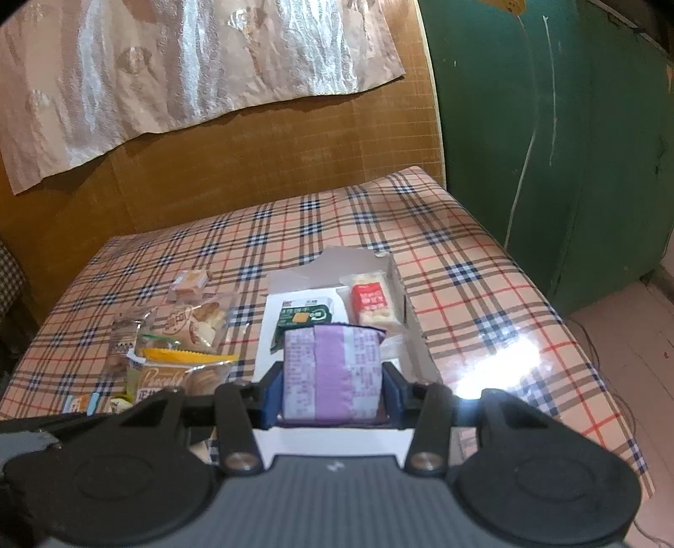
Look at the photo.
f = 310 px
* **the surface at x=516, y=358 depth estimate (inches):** 10.8
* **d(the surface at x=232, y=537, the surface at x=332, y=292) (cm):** 36.9
